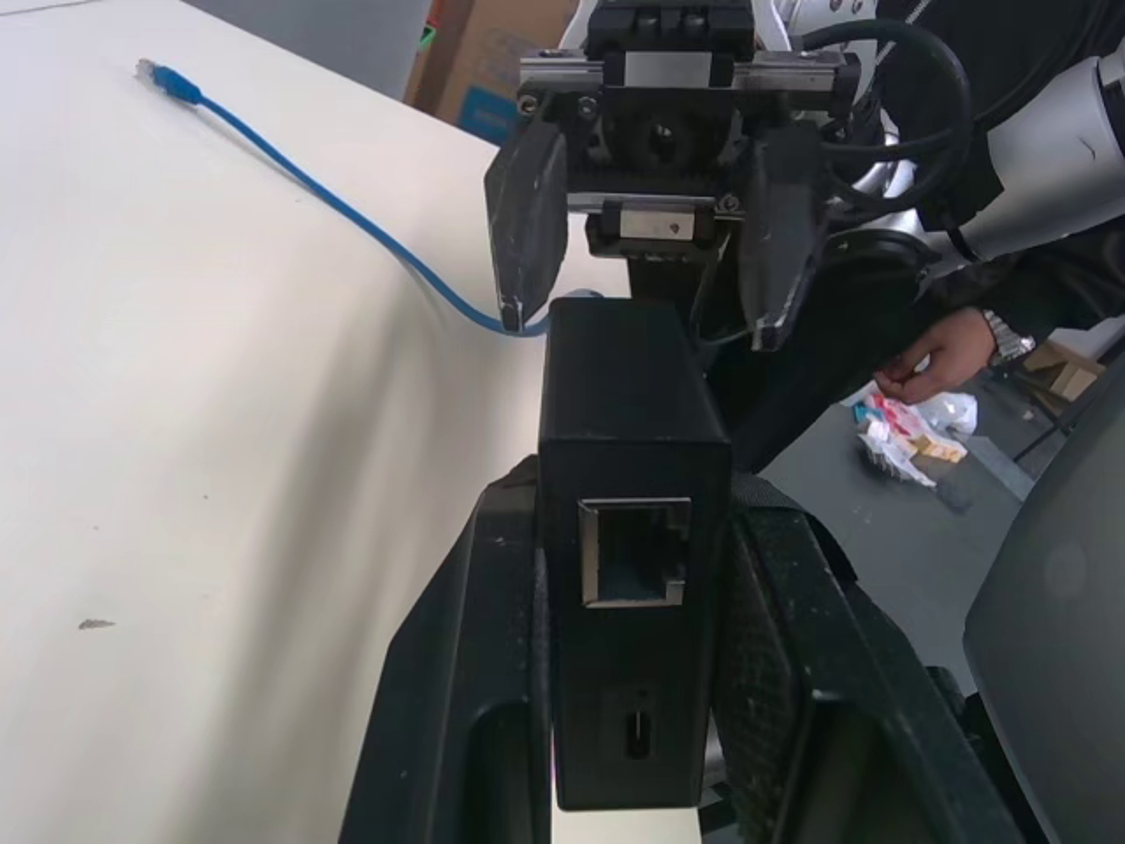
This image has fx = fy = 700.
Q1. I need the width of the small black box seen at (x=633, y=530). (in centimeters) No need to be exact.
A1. 2 centimeters, roughly.

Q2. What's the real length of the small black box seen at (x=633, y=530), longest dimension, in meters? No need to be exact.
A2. I'd say 0.07 meters.

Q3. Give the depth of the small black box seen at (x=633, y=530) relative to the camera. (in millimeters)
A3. About 74 millimeters.

